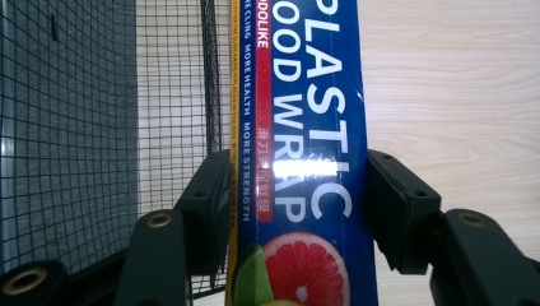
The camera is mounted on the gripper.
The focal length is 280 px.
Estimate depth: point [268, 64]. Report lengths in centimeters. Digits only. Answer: 9.2
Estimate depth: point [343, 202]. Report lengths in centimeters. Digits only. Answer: 8.8
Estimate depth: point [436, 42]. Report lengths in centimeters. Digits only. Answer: 42.1
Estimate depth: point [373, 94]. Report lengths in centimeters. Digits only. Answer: 40.6
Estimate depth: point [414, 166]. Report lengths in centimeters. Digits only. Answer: 40.9
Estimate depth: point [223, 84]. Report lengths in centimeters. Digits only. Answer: 38.3
